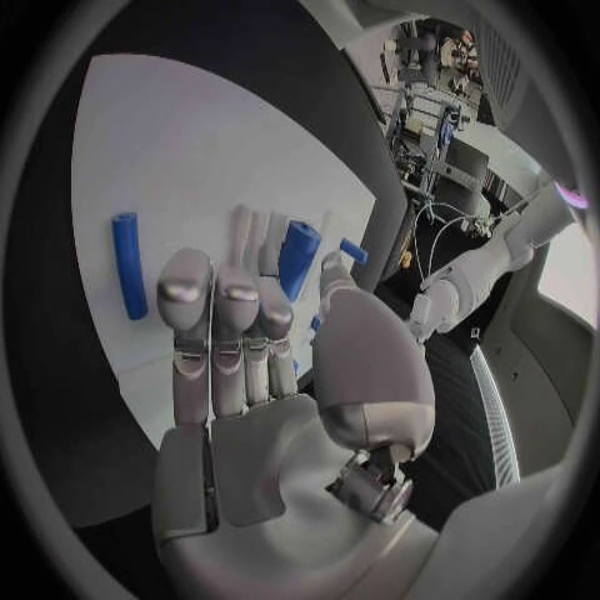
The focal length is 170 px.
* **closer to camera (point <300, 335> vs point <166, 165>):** point <166, 165>
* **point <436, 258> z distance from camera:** 2.069 metres
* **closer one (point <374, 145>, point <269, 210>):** point <269, 210>
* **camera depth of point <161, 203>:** 0.074 metres
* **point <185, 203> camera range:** 0.085 metres
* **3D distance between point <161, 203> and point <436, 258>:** 3.088 metres
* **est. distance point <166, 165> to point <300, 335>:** 0.270 metres
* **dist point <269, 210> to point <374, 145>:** 0.207 metres
